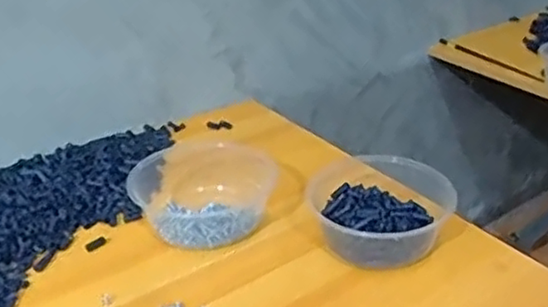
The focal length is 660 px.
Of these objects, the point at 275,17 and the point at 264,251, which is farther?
the point at 275,17

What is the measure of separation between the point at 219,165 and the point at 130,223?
0.336 feet

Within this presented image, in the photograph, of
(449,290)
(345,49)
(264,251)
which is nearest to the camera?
(449,290)

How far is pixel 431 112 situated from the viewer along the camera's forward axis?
3.756ft

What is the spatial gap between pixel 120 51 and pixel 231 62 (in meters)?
0.147

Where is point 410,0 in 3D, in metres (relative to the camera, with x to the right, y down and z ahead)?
(0.216, -0.243, 1.012)

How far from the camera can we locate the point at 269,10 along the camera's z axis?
2.847 feet

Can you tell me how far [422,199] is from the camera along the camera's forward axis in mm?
667

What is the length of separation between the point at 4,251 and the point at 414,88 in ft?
2.263

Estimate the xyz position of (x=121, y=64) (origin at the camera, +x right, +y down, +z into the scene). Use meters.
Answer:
(-0.176, -0.105, 0.798)

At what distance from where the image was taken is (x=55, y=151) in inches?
31.22

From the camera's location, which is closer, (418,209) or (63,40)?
(418,209)

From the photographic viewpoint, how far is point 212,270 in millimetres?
611

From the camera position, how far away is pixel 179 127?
0.850 meters

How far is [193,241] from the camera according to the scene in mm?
622

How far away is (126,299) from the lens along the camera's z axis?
586 mm

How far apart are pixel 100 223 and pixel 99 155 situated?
11.3 centimetres

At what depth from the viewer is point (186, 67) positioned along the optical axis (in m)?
0.840

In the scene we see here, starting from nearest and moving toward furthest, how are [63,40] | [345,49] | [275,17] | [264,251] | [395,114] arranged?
[264,251] < [63,40] < [275,17] < [345,49] < [395,114]

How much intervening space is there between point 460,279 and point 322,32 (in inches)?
18.66

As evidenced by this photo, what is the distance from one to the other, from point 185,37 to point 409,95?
0.443 meters

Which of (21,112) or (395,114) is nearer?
(21,112)

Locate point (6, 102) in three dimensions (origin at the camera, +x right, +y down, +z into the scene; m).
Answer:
(-0.282, -0.056, 0.746)
